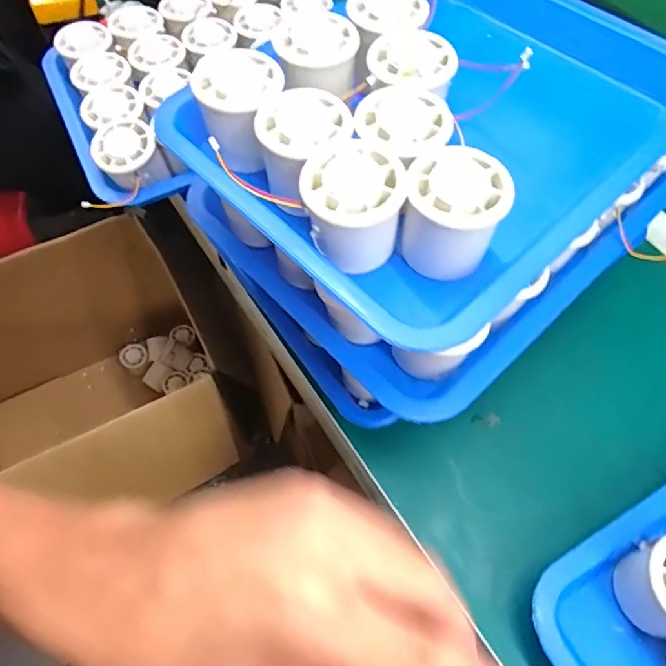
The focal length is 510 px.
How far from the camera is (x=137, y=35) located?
1.766 ft

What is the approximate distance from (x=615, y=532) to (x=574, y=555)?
3.2 cm

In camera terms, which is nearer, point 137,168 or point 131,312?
point 137,168

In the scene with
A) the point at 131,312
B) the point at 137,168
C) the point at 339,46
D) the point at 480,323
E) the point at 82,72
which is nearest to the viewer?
the point at 480,323

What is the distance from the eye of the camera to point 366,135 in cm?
29.6

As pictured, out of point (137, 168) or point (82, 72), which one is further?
point (82, 72)

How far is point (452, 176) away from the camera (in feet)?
0.915

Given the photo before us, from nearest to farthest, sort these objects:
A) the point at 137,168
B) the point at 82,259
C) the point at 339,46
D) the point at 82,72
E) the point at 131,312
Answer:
the point at 339,46, the point at 137,168, the point at 82,72, the point at 82,259, the point at 131,312

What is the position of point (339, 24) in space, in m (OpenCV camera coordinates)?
(0.005, -0.211, 0.350)

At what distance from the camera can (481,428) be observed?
0.397 m

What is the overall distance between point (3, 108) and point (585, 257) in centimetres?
90.8

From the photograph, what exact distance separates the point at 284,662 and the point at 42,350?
102.8cm

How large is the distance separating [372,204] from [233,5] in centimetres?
42.5

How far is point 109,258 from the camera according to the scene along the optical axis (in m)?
0.939

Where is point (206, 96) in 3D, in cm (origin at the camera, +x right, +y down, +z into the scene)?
(-7.9, -14.7, 31.6)

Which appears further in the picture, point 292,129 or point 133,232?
point 133,232

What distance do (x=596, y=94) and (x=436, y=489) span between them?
31.3 cm

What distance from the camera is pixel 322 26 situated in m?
0.352

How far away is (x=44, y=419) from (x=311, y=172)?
3.583ft

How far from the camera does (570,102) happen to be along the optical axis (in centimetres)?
37.0

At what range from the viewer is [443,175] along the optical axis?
0.279 m

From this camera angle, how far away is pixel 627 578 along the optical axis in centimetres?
34.0

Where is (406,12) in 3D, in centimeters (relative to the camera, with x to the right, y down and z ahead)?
(5.2, -22.5, 35.8)
